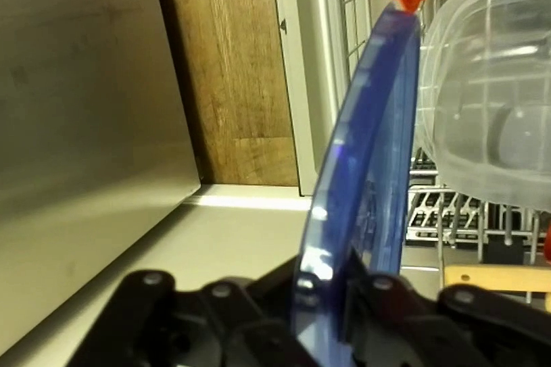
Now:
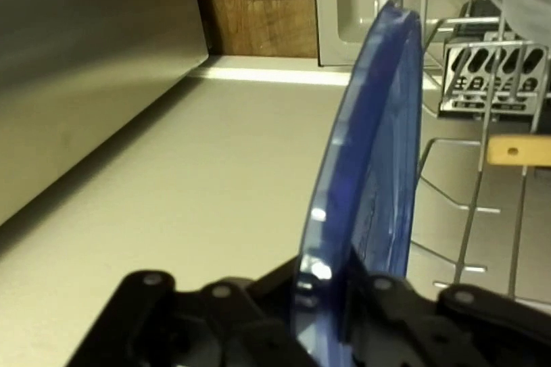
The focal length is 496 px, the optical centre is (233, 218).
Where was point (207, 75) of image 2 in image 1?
[200, 202]
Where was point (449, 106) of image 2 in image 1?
[413, 236]
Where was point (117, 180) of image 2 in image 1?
hidden
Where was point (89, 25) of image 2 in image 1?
[97, 166]
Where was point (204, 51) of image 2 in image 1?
[197, 181]
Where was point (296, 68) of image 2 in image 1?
[279, 196]
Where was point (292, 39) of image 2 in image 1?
[275, 170]
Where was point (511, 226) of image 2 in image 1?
hidden
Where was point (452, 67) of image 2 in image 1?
[413, 203]
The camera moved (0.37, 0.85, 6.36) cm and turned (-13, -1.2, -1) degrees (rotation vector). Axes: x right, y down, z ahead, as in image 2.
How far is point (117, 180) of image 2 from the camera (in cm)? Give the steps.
In image 1: hidden, so can't triangulate
Depth by eye ≈ 76.4 cm
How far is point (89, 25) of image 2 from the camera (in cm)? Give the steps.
In image 1: (97, 166)
Lens distortion: small
Corrected for the turn = (97, 166) rotated by (13, 1.2, 1) degrees = (103, 46)
Parallax in y = 46 - 25 = 21 px
Pixels from centre = 46 - 218 = -172 px
Depth = (focal length · move down - pixels from centre · move ahead) / parallax = (496 · 0.85 - (-172) · 6.36) / 21 = (421.6 - (-1093.92)) / 21 = 1515.52 / 21 = 72.2 cm
